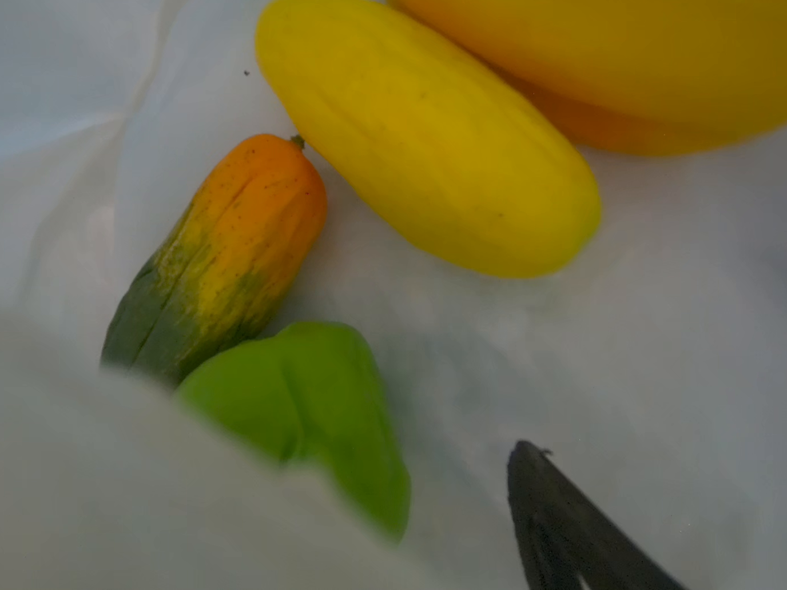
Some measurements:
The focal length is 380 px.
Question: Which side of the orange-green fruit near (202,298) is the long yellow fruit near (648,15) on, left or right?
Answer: Right.

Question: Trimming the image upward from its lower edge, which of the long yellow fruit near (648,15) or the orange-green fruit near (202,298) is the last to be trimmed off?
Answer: The long yellow fruit.

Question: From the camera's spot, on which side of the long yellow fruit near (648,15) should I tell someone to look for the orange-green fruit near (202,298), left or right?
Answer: Left.

